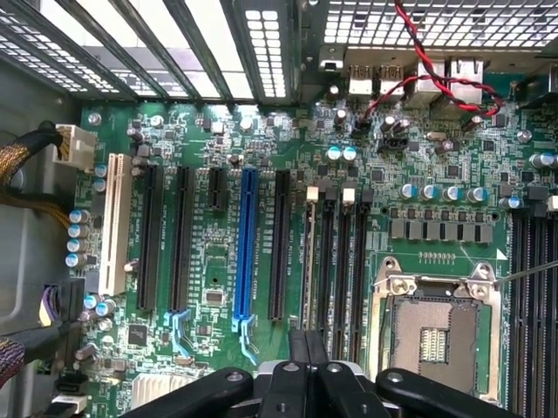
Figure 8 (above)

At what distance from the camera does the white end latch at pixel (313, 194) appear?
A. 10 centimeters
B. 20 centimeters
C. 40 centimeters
B. 20 centimeters
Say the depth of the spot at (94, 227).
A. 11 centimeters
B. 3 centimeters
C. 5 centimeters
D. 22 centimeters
D. 22 centimeters
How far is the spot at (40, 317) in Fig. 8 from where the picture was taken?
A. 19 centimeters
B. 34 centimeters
A. 19 centimeters
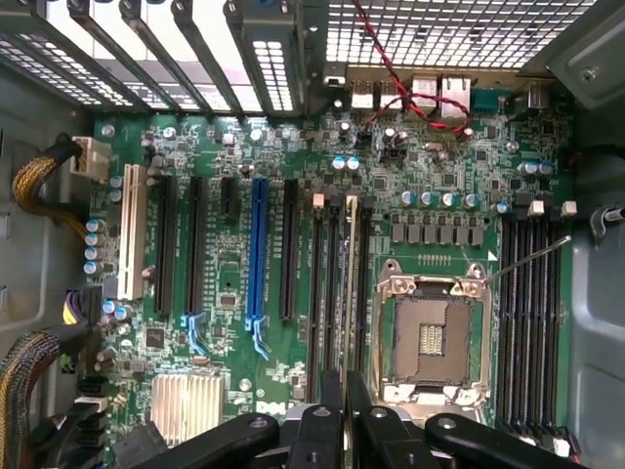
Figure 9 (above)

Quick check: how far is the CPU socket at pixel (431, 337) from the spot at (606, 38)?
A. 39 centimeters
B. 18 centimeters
B. 18 centimeters
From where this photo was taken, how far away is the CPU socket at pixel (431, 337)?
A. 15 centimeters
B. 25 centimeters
B. 25 centimeters
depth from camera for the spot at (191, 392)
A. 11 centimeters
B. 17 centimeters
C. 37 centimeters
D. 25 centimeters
D. 25 centimeters
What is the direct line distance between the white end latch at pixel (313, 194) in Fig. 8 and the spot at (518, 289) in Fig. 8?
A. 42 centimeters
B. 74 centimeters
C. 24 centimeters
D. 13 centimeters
D. 13 centimeters
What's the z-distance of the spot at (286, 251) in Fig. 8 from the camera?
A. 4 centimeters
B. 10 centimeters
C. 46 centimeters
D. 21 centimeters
D. 21 centimeters
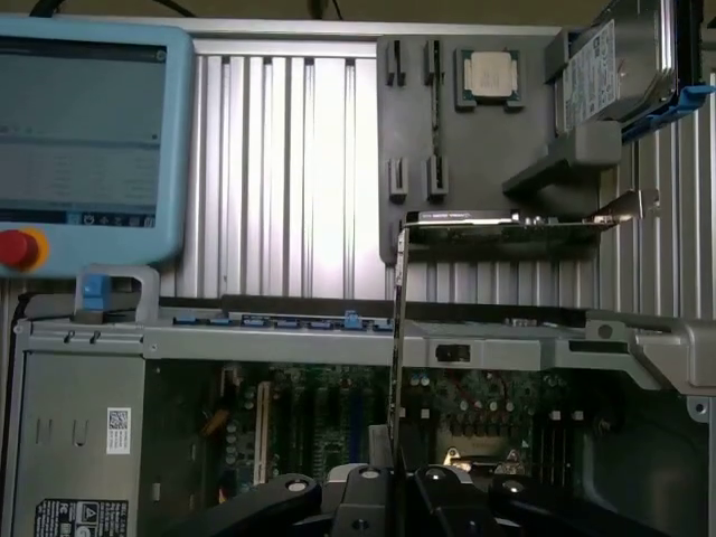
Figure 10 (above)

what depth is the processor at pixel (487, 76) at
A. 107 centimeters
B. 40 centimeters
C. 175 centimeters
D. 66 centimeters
B. 40 centimeters
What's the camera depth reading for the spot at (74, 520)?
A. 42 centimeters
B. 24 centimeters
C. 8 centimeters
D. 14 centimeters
B. 24 centimeters
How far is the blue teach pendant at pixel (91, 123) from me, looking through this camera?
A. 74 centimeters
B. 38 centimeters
B. 38 centimeters
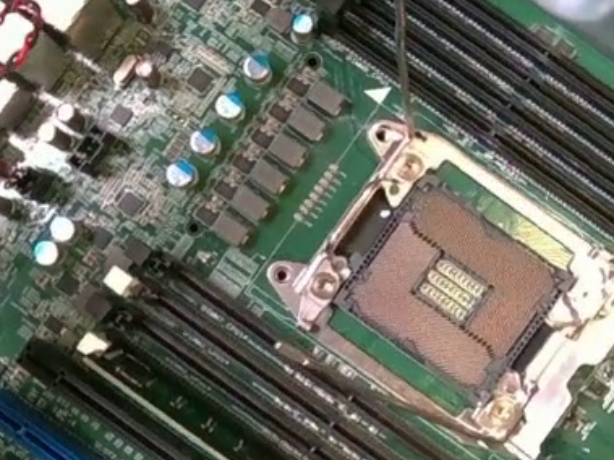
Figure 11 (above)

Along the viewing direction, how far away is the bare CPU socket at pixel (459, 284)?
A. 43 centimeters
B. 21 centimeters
B. 21 centimeters
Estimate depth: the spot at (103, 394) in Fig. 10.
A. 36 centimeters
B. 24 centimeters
B. 24 centimeters
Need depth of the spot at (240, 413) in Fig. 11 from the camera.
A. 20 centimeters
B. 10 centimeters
A. 20 centimeters
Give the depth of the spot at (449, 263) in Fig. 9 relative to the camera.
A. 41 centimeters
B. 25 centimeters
B. 25 centimeters
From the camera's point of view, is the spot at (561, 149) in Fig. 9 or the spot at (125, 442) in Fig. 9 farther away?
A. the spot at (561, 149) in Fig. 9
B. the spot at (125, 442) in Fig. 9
A. the spot at (561, 149) in Fig. 9
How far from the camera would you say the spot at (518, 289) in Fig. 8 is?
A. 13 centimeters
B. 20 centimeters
B. 20 centimeters
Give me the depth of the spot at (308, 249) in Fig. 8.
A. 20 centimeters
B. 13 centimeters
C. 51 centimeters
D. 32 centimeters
A. 20 centimeters
